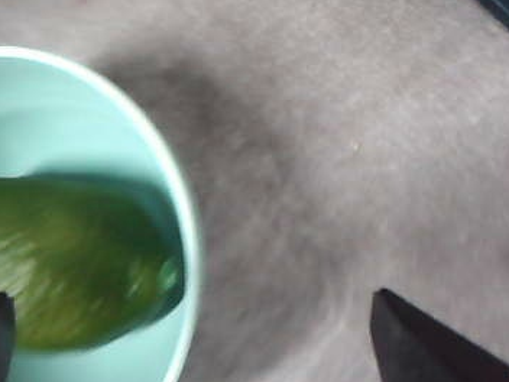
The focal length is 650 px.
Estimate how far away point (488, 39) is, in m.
0.196
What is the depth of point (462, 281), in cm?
19.3
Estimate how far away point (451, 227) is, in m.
0.195
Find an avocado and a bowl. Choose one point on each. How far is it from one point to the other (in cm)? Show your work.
Avocado: at (28, 262), depth ≈ 17.8 cm
Bowl: at (5, 107), depth ≈ 21.2 cm
Offset across the image ≈ 4.8 cm
Depth offset = 21.2 - 17.8 = 3.4 cm
Distance = √(offset across the image² + depth offset²) = √(4.8² + 3.4²) = 5.9 cm
